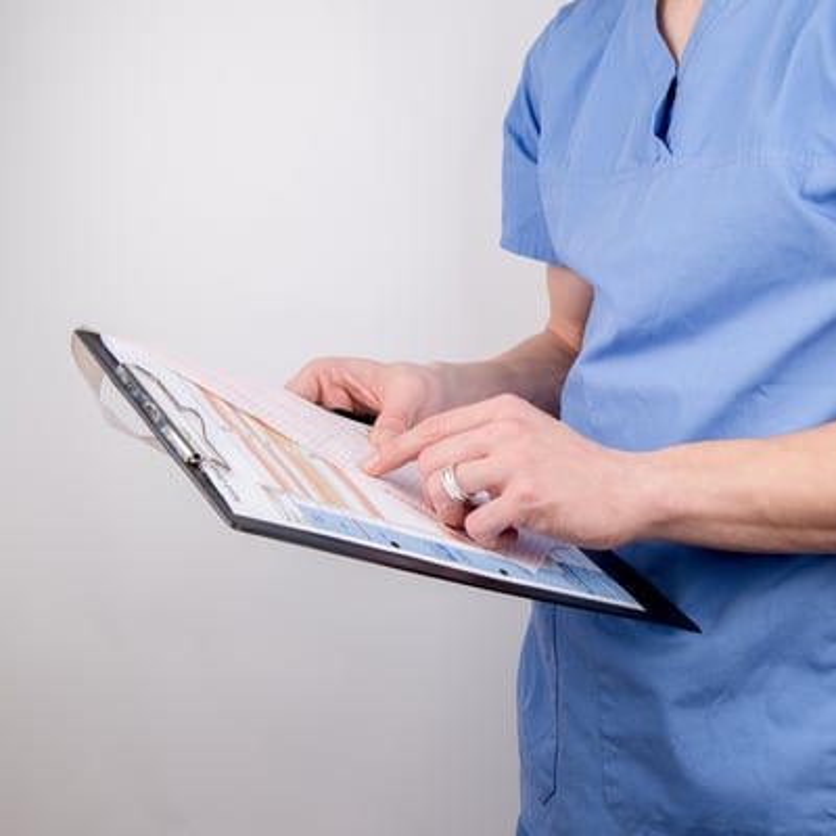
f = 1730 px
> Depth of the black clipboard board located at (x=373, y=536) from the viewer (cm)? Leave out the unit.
72.6
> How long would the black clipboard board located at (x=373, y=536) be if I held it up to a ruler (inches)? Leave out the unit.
11.8
